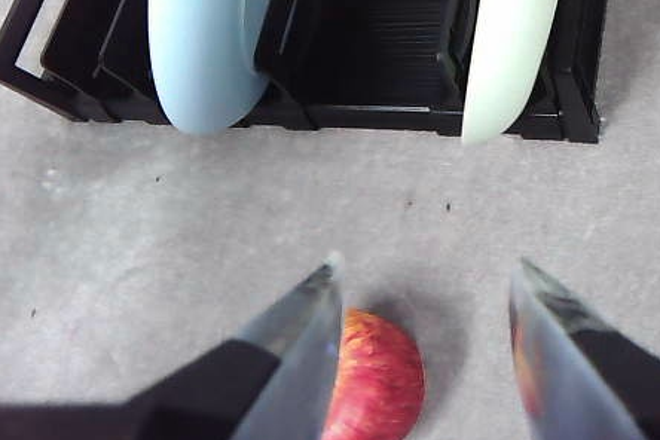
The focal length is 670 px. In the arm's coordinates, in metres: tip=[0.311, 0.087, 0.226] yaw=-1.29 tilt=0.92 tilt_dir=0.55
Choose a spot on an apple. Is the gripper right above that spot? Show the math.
Apple: at (376, 388)
Spot straight below the gripper: (578, 416)
Error right in the image: about -0.078 m
Error up in the image: about 0.008 m
Image right, in the arm's axes = (cos(yaw), sin(yaw)) = (cos(-1.29), sin(-1.29)) = (0.277, -0.961)
Image up, in the arm's axes = (-sin(yaw), cos(yaw)) = (0.961, 0.277)
Move = error right * image right + error up * image up = -0.078 * (0.277, -0.961) + 0.008 * (0.961, 0.277) = (-0.014, 0.077) m
Target = tip + move = (0.311, 0.087) + (-0.014, 0.077) = (0.297, 0.164) m
Distance to move = sqrt((-0.014)^2 + 0.077^2) = 0.078 m
Lined up (within 0.02 m)? 0.078 >= 0.02, so no
